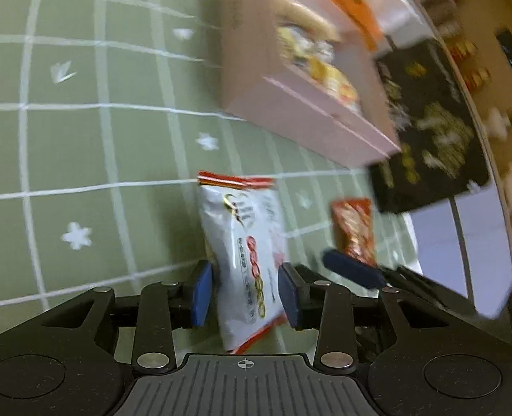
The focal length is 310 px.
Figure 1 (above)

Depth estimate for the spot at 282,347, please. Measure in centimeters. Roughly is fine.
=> around 21 cm
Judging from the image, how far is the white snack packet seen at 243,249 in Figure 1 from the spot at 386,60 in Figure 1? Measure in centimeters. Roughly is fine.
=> around 39 cm
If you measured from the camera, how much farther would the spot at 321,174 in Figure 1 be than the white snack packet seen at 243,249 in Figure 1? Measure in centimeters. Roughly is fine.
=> around 15 cm
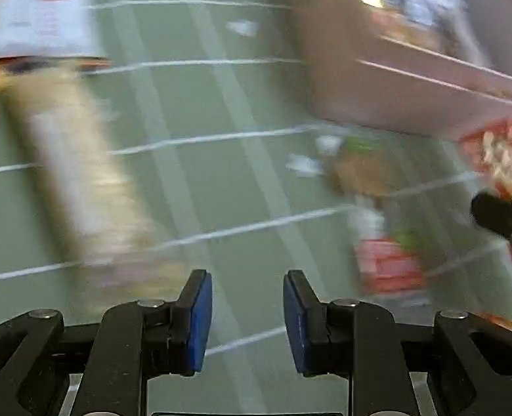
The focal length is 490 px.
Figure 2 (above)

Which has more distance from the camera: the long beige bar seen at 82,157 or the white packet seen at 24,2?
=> the white packet
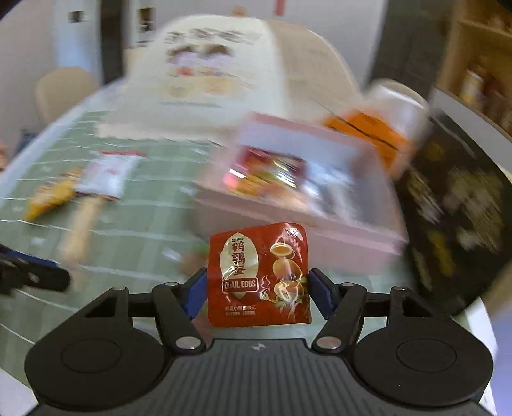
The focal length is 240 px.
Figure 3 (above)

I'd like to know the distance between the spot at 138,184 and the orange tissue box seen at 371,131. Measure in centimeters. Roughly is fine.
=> around 36 cm
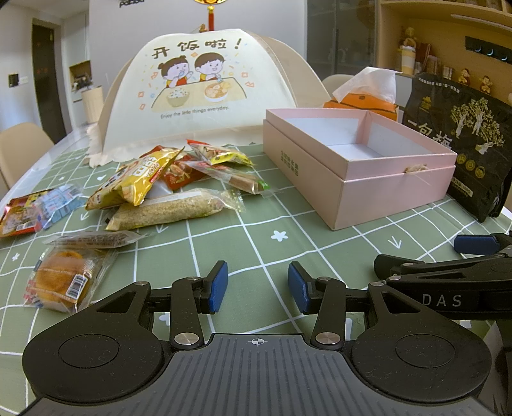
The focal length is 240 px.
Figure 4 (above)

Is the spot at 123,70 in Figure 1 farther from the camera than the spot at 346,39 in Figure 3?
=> nope
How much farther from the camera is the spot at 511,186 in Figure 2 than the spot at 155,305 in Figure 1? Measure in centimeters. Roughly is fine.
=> 13 cm
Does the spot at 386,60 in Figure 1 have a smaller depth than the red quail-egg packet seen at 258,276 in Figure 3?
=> nope
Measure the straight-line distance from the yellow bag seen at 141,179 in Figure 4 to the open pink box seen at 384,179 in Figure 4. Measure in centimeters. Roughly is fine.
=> around 21 cm
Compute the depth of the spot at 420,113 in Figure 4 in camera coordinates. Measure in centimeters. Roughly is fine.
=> around 31 cm
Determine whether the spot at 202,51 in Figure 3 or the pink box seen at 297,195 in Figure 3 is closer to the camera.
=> the pink box seen at 297,195 in Figure 3
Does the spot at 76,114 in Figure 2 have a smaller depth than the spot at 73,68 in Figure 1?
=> nope
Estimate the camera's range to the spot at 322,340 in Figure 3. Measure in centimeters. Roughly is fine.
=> around 6 cm
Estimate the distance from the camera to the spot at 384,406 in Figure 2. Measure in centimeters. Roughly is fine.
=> around 7 cm
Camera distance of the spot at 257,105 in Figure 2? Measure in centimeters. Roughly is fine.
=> around 26 cm
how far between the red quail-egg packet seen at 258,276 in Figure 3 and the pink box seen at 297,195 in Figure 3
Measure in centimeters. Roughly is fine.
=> around 18 cm
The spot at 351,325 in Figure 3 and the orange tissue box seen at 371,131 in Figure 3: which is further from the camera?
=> the orange tissue box seen at 371,131 in Figure 3
